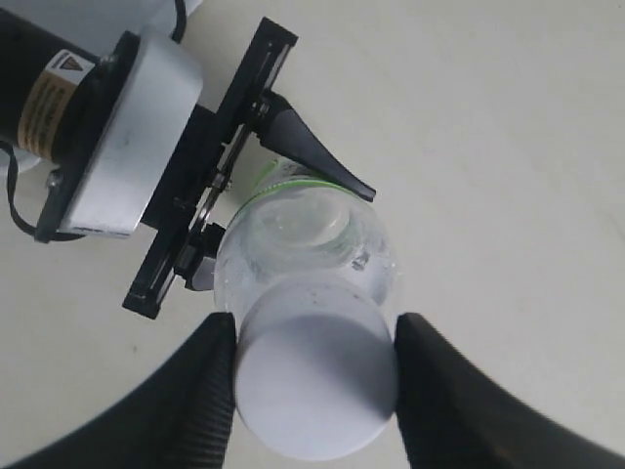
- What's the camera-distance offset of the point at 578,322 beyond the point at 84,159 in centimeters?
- About 20.1 cm.
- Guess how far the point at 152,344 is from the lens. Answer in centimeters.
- About 32.4 cm.
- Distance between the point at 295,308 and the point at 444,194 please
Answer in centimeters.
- About 26.3 cm.
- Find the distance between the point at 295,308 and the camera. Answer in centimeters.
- About 10.3 cm.
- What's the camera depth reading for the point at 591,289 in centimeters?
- About 36.0 cm.
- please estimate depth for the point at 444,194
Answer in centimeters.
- About 34.5 cm.
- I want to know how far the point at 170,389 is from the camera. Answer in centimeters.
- About 8.1 cm.
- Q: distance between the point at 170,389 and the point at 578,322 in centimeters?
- About 35.9 cm.
